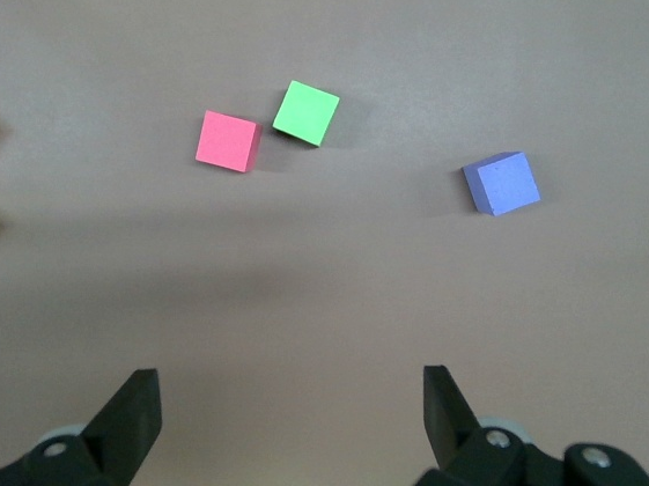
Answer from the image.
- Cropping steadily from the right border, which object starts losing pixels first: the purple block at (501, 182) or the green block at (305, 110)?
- the purple block
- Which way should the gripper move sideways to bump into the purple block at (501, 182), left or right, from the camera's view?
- right
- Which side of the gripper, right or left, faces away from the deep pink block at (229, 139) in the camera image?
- right
